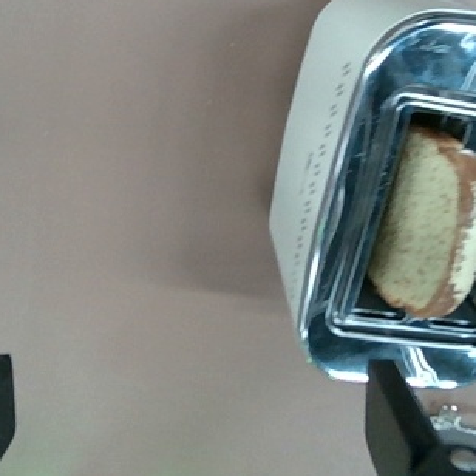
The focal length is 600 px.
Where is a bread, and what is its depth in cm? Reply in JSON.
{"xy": [428, 244], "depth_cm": 33.9}
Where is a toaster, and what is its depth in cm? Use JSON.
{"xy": [394, 57], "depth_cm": 32.5}
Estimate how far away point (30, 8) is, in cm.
47.5
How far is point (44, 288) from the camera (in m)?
0.56
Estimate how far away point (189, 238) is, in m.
0.56
